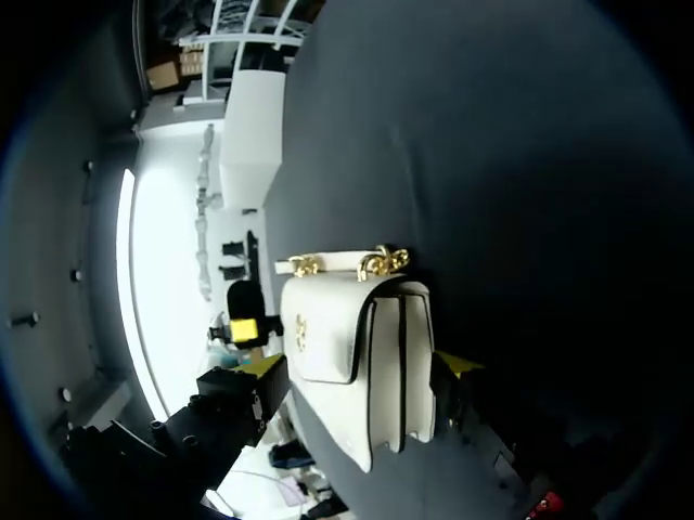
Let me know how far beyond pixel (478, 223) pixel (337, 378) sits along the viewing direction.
2 centimeters
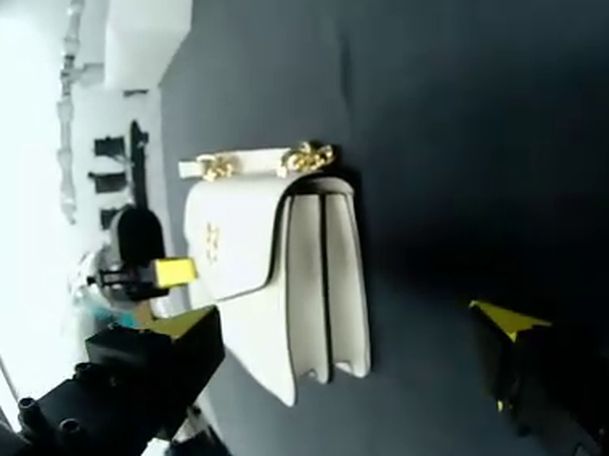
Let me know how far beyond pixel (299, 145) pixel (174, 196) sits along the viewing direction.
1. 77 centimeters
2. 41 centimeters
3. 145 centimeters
2
